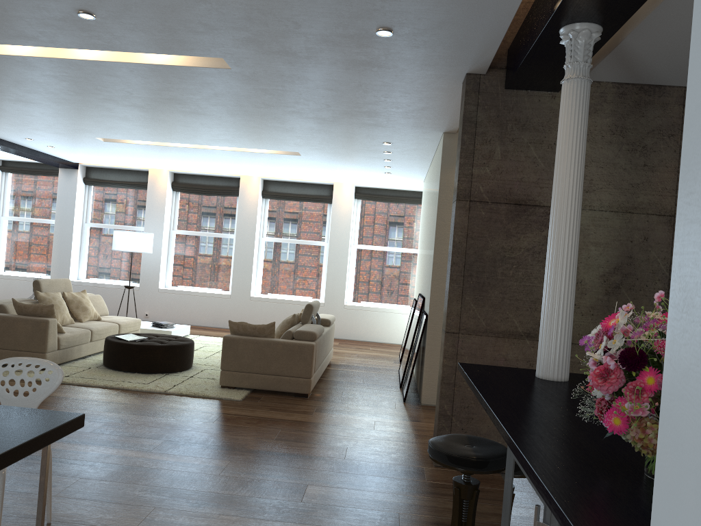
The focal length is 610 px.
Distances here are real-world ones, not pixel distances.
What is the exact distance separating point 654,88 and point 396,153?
13.1 feet

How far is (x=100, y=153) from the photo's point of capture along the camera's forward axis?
406 inches

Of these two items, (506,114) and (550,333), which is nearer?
(550,333)

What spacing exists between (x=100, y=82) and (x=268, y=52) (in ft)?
7.08

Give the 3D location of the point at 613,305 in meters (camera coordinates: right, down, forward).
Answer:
(1.96, 0.31, 4.53)

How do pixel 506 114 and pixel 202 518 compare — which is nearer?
pixel 202 518

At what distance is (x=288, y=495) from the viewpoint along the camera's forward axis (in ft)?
12.5

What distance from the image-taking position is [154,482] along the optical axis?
12.6 ft

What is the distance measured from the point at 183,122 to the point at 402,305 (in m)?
6.15

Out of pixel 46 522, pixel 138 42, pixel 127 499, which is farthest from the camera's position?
pixel 138 42

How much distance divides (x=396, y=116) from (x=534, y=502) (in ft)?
15.6

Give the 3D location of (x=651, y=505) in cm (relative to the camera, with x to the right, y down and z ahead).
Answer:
(77, 62, 154)

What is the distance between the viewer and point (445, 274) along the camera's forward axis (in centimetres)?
665

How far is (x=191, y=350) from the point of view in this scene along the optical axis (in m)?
7.42

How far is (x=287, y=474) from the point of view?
417 centimetres

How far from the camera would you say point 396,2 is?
11.4ft

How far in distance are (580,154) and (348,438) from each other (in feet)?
10.0

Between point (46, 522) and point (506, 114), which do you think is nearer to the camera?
point (46, 522)

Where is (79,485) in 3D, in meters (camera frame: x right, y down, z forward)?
(-1.66, 1.36, 3.70)

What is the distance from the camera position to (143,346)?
6962mm

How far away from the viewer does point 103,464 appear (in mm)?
4093

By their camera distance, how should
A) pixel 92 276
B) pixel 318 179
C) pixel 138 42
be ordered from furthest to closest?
pixel 92 276 → pixel 318 179 → pixel 138 42

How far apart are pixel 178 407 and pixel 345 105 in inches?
129
